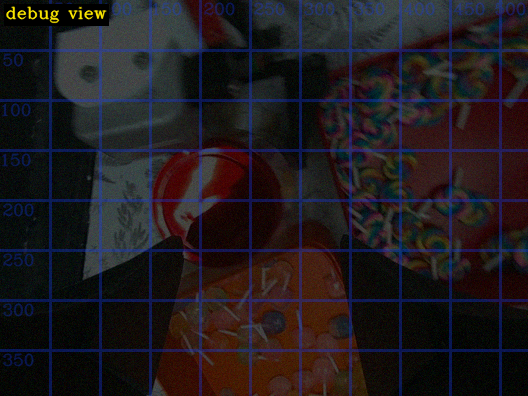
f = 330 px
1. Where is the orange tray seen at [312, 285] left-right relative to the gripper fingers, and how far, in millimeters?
right by 44
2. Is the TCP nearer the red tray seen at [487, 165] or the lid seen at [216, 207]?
lid
